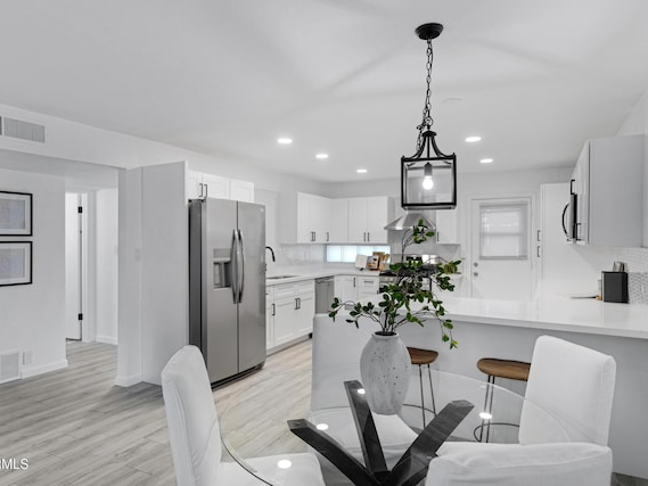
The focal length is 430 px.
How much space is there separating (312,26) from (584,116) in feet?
8.79

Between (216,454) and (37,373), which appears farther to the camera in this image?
(37,373)

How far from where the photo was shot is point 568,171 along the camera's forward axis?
5.92 metres

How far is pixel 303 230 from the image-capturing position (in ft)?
21.1

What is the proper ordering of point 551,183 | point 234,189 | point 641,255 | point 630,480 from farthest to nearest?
point 551,183
point 234,189
point 641,255
point 630,480

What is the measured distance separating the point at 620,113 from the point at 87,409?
193 inches

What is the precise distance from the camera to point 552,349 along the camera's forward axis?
2011mm

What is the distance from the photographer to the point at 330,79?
2688mm

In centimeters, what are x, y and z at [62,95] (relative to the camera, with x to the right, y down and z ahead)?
(-179, -101, 290)

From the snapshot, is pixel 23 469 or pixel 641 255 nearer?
pixel 23 469

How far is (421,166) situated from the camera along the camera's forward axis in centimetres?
221

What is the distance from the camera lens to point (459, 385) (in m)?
2.21

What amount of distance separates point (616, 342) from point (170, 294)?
11.4 ft

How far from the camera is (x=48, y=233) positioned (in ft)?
14.8

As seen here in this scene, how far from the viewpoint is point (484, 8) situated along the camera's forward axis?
6.22 feet

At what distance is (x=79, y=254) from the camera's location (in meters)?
5.80

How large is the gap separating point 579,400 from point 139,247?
378 centimetres

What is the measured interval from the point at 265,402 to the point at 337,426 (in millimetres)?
446

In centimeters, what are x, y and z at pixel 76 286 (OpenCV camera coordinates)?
(-336, 59, 579)

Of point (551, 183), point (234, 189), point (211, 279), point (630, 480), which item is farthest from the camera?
point (551, 183)

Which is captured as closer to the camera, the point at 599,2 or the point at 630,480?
the point at 599,2

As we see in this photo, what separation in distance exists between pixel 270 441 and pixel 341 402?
46 cm

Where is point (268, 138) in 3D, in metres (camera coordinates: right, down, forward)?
(-0.55, -1.03, 4.22)
